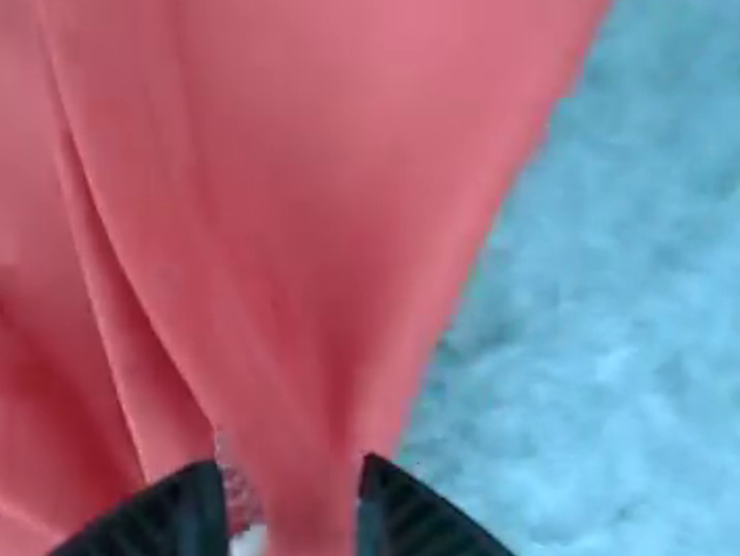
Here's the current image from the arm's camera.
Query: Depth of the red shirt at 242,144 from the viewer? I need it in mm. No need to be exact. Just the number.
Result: 136
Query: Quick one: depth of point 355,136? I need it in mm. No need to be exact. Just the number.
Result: 134
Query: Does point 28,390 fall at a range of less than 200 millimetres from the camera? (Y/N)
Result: Y.
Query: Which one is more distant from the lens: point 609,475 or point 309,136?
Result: point 609,475
